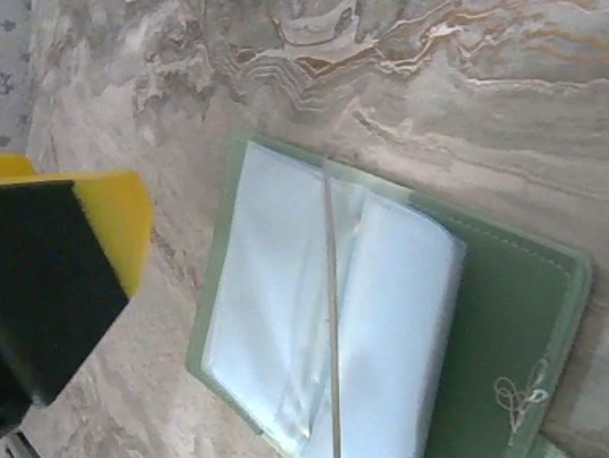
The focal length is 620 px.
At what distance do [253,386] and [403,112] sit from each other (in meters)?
0.12

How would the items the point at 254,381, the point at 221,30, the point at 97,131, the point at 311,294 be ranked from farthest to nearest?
the point at 97,131 → the point at 221,30 → the point at 254,381 → the point at 311,294

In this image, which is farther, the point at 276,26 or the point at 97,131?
the point at 97,131

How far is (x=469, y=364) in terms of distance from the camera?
5.95 inches

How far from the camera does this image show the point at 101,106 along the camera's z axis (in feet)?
1.38

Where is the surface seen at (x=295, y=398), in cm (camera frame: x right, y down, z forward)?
(-0.3, 5.8, 20.6)

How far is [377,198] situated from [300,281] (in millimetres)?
44

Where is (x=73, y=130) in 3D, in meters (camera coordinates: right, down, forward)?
(-0.173, -0.073, 0.478)

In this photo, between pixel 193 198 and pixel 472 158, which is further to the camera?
pixel 193 198

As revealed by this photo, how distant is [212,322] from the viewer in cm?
26.8

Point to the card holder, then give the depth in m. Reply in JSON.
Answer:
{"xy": [382, 322], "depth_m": 0.158}

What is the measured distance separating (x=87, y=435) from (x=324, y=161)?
30.9 cm

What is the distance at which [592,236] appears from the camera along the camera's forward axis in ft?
0.42

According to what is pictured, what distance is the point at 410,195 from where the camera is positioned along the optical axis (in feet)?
0.57

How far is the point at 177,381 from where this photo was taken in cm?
30.0

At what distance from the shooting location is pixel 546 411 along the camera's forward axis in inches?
5.24

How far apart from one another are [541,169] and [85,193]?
11.2cm

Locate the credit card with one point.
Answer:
(332,322)

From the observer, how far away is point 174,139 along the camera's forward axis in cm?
31.7
